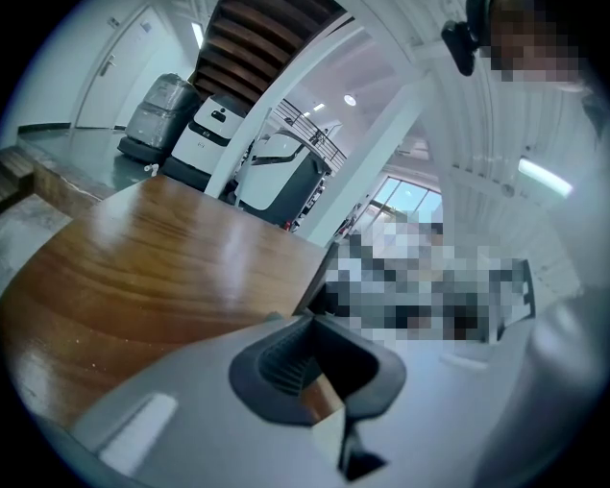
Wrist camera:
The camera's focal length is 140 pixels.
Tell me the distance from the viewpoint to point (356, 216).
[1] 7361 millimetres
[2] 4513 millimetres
1
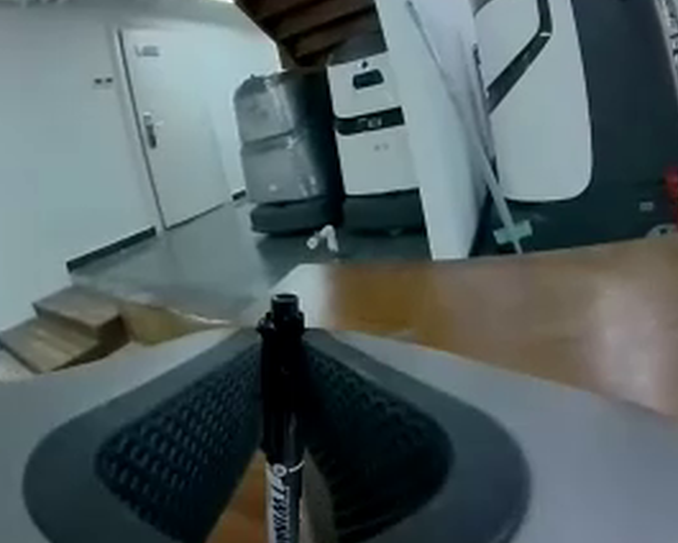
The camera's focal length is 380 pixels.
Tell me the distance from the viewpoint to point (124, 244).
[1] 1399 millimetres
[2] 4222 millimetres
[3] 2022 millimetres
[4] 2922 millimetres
4
